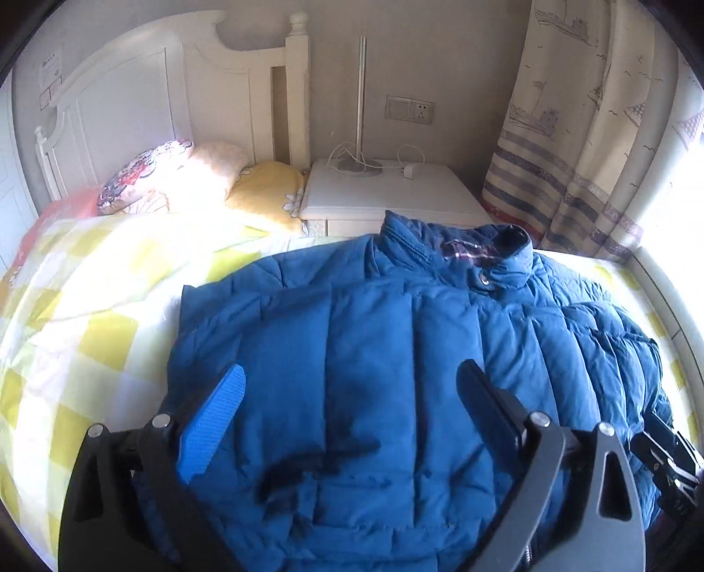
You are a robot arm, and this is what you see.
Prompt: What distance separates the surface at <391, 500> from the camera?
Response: 10.2cm

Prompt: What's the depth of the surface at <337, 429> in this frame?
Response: 12.4cm

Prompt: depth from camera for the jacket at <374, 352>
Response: 15.3cm

